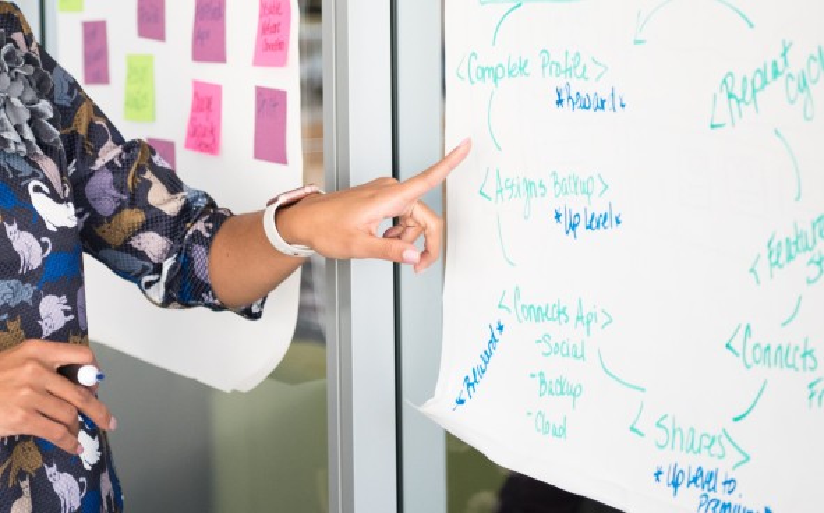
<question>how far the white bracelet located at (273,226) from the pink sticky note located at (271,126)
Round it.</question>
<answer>0.2 m</answer>
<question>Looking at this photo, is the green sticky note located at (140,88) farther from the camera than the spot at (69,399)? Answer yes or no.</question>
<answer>yes</answer>
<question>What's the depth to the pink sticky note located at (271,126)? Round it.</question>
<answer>1.7 m</answer>
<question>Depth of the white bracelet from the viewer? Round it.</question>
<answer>1.5 m</answer>
